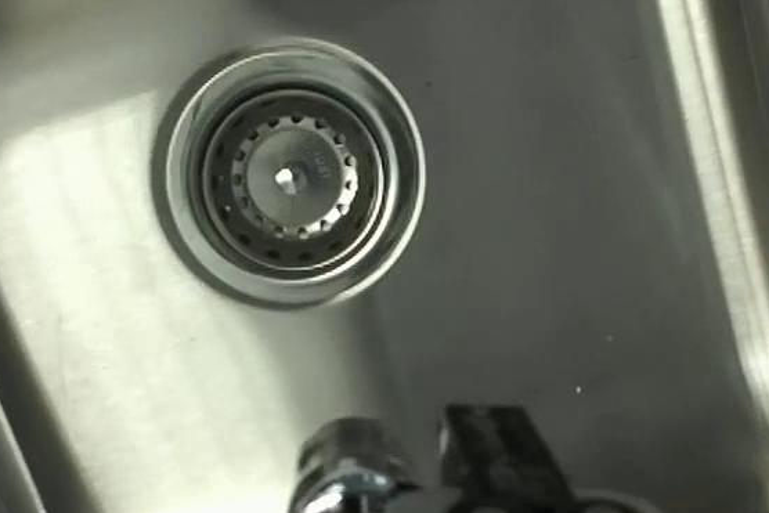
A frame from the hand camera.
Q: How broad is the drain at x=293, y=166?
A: roughly 12 cm
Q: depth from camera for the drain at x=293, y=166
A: 47 cm from the camera.
